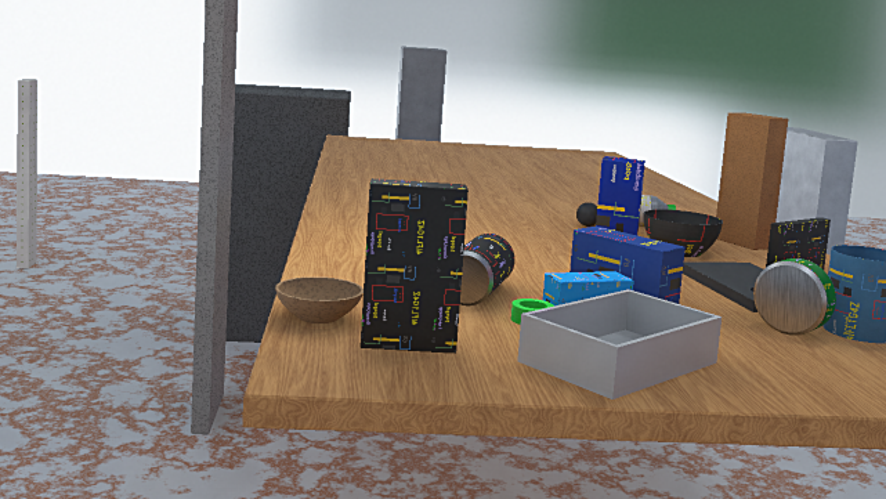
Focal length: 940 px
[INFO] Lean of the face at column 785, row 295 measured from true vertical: 0°
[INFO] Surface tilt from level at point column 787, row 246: 90°
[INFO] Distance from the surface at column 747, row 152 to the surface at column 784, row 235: 247 mm
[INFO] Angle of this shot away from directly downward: 77°
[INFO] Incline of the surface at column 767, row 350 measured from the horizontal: 0°
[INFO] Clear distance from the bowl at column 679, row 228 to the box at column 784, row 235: 102 mm
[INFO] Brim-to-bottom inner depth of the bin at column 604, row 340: 44 mm
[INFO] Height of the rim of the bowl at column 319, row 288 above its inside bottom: 26 mm
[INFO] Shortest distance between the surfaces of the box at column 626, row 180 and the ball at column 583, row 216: 39 mm
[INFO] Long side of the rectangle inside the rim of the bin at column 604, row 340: 167 mm
